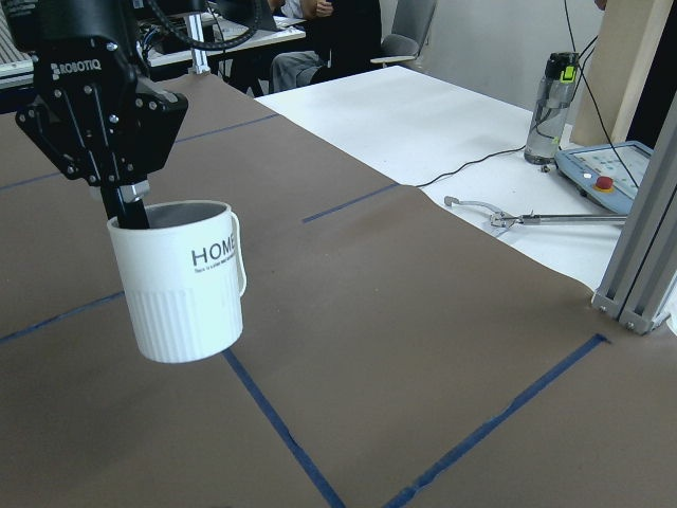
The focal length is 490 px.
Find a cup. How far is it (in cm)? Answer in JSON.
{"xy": [182, 269], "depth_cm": 34.3}
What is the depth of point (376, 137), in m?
1.236
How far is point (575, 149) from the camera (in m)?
1.081
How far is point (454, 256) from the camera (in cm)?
66.3
